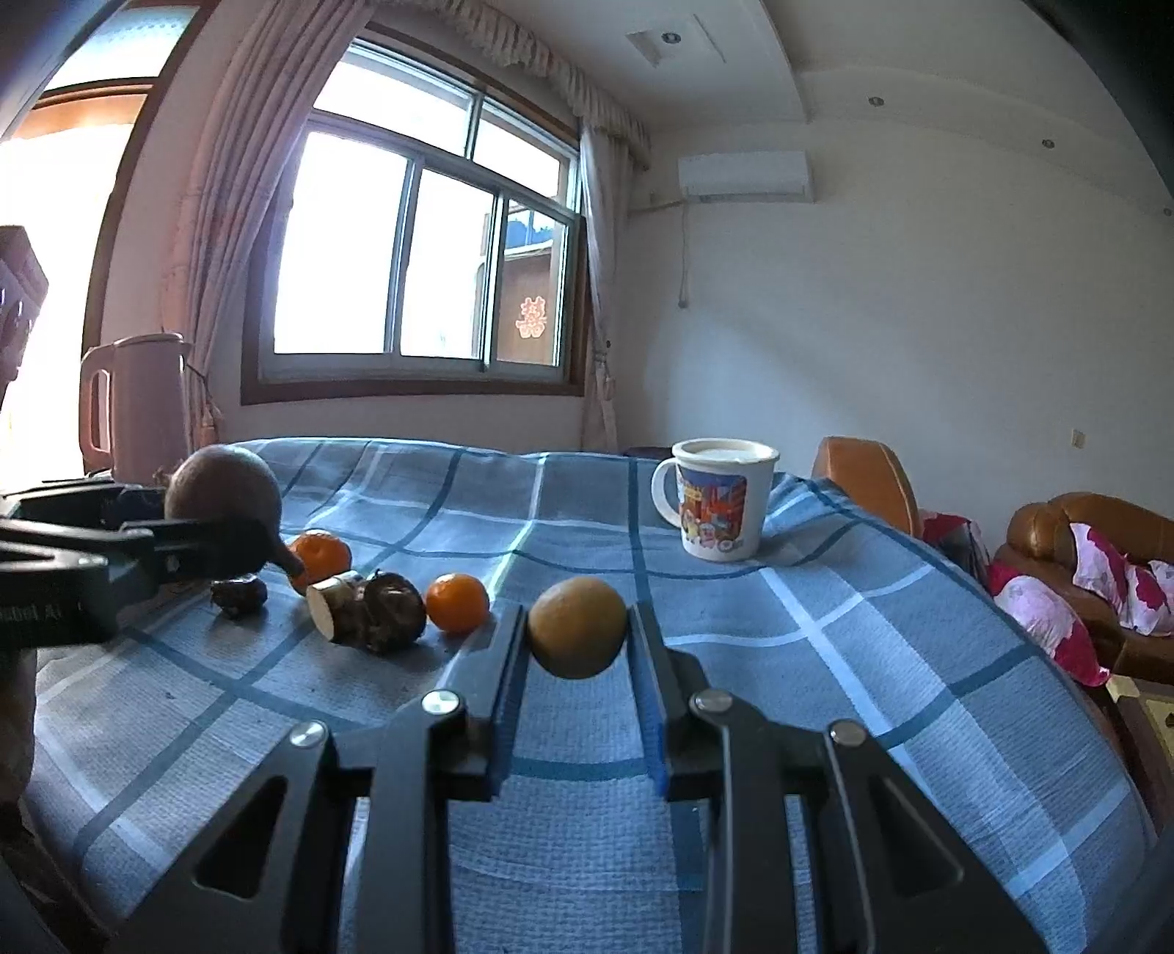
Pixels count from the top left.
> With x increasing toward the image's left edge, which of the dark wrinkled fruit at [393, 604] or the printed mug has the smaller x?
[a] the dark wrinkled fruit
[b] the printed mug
b
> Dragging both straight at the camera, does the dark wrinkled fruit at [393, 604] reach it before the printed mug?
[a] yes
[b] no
a
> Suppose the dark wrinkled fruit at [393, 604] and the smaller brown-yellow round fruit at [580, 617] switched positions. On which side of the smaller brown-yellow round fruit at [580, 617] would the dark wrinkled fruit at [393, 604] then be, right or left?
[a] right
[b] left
a
